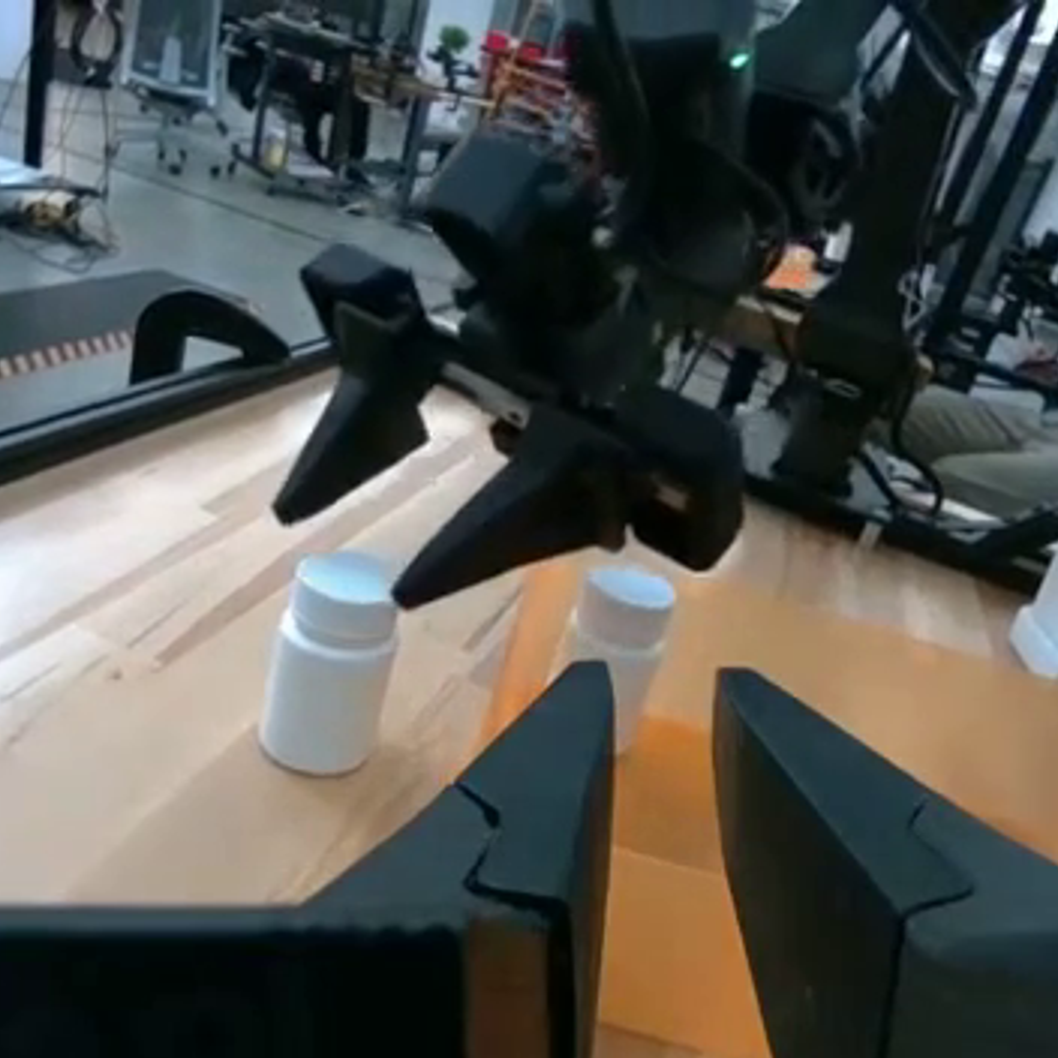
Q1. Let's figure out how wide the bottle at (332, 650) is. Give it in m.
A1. approx. 0.037 meters

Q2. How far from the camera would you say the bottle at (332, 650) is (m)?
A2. approx. 0.313 meters

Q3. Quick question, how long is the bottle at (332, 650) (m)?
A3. approx. 0.078 meters

